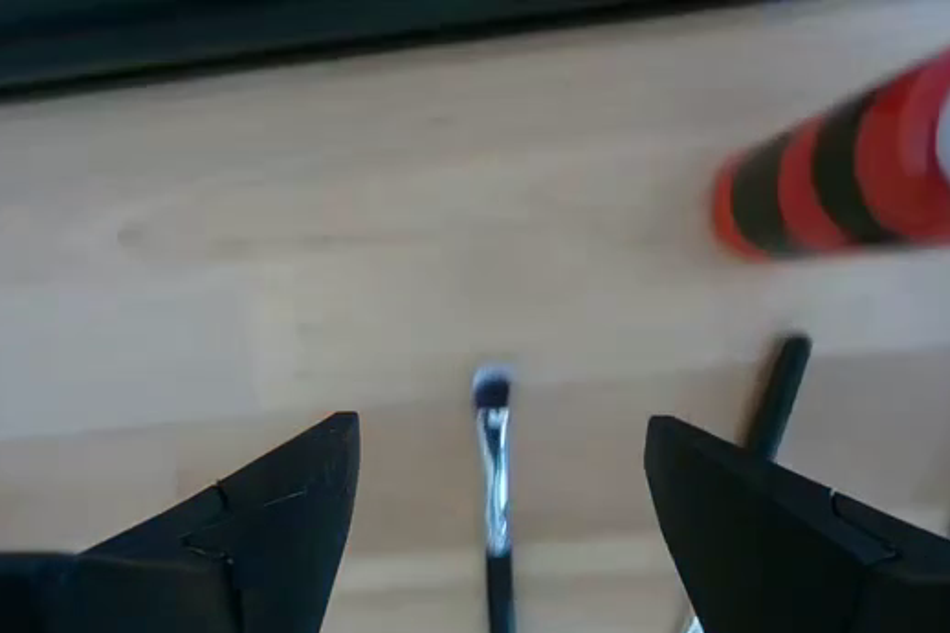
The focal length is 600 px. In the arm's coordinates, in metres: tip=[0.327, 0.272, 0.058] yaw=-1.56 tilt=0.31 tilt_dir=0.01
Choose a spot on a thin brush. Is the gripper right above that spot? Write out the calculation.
Thin brush: at (490, 378)
Spot straight below the gripper: (482, 394)
Offset right in the image ≈ 0.003 m
Offset up in the image ≈ 0.004 m
Image right, in the arm's axes = (cos(yaw), sin(yaw)) = (cos(-1.56), sin(-1.56)) = (0.011, -1.000)
Image up, in the arm's axes = (-sin(yaw), cos(yaw)) = (1.000, 0.011)
Move = offset right × image right + offset up × image up = 0.003 × (0.011, -1.000) + 0.004 × (1.000, 0.011) = (0.004, -0.003) m
Goal = tip + move = (0.327, 0.272) + (0.004, -0.003) = (0.331, 0.269) m
Distance to move = √(0.004² + (-0.003)²) = 0.005 m
Lined up (within 0.02 m)? 0.005 < 0.02, so yes
